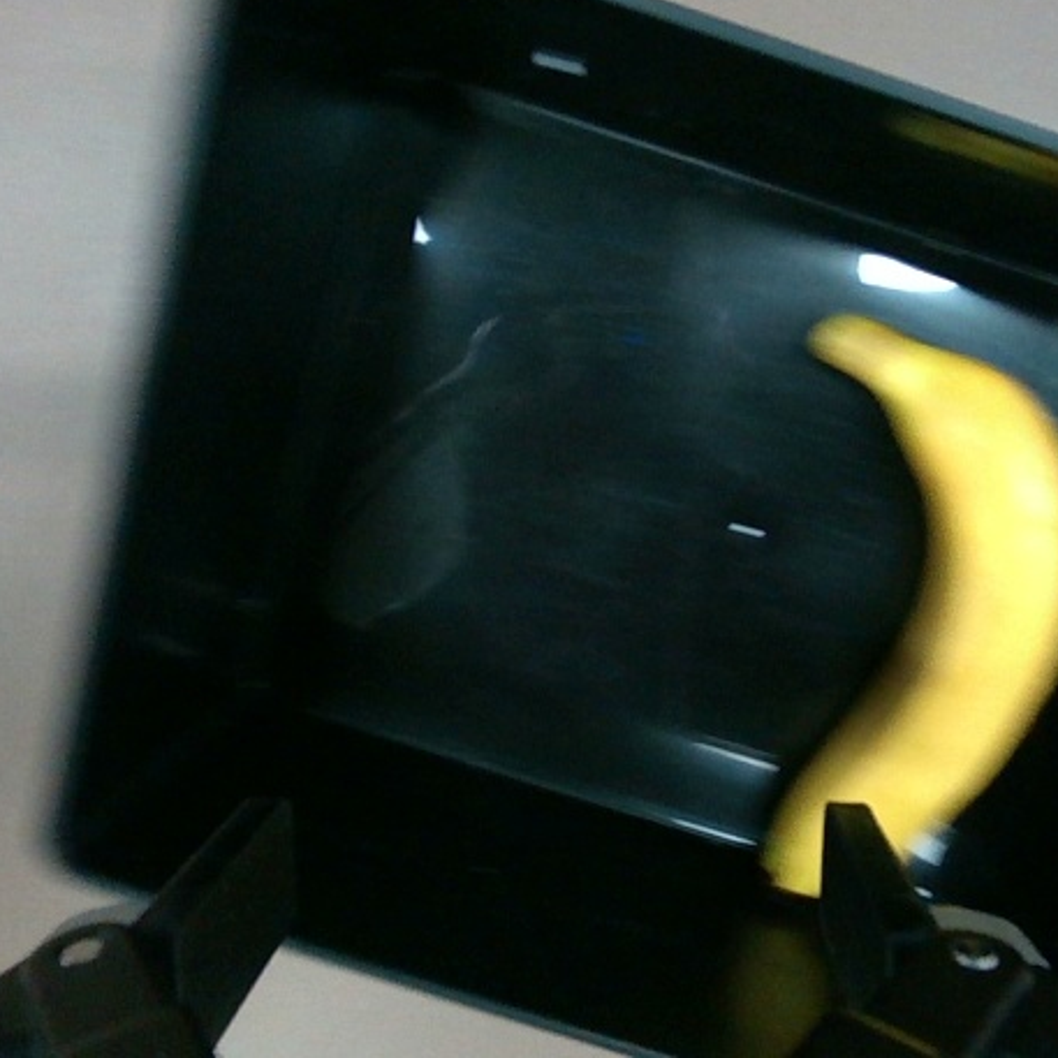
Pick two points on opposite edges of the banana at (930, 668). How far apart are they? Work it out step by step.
Real size ≈ 14.9 cm
Endpoints: (914, 842), (960, 356)
Size in the image = sqrt((960 - 914)^2 + (842 - 356)^2) = 488 px
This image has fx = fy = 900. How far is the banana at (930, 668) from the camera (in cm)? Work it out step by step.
Depth = focal length * real size / size in the image = 900 * 14.9 / 488 = 27.5 cm
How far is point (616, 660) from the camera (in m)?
0.313
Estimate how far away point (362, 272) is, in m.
0.289
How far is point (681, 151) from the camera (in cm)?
27.5
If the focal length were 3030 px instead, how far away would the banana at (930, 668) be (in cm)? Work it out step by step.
Depth = focal length * real size / size in the image = 3030 * 14.9 / 488 = 92.5 cm
